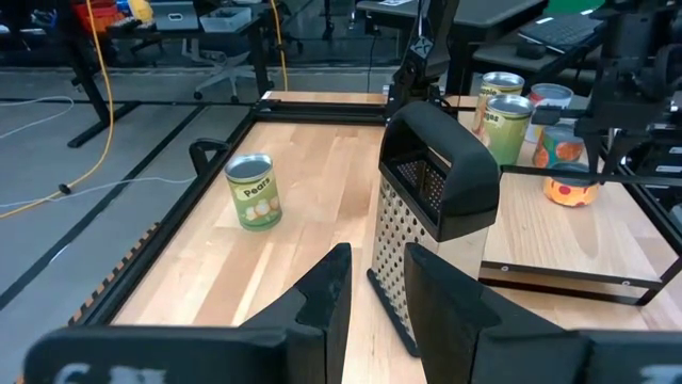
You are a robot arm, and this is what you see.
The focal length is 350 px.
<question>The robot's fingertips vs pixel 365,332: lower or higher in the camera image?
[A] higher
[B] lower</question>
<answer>[A] higher</answer>
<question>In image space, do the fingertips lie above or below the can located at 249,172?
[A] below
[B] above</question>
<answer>[A] below</answer>
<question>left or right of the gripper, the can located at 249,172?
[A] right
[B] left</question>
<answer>[B] left</answer>
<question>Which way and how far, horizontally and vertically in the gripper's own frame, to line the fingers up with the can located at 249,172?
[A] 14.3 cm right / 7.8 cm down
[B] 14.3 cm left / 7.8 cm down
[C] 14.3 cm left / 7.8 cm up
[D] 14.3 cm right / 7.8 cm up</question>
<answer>[B] 14.3 cm left / 7.8 cm down</answer>
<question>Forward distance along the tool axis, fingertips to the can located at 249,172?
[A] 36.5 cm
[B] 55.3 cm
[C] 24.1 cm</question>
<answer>[A] 36.5 cm</answer>
